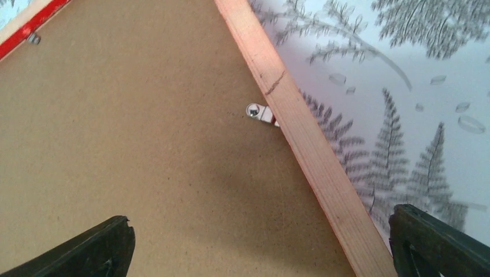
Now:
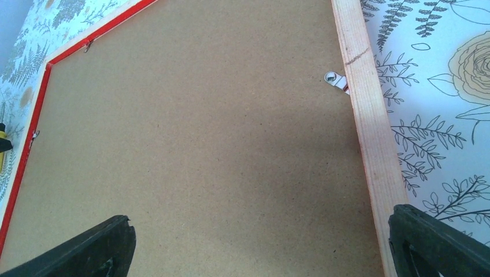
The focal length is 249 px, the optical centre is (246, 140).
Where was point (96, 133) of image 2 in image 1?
out of view
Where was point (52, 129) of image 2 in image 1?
out of view
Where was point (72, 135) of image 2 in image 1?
out of view
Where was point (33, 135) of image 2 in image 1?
out of view
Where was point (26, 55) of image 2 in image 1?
out of view
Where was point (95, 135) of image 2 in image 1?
out of view
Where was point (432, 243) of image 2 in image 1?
on the gripper
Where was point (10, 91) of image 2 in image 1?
out of view
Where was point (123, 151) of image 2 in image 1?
out of view
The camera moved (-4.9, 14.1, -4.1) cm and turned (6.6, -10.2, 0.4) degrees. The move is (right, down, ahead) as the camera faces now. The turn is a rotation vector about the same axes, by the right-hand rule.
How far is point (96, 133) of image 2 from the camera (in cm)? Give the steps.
Match in image 1: out of view, so can't triangulate
Estimated depth ~ 26.1 cm
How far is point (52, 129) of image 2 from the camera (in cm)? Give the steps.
Match in image 1: out of view, so can't triangulate
Estimated depth ~ 31.7 cm
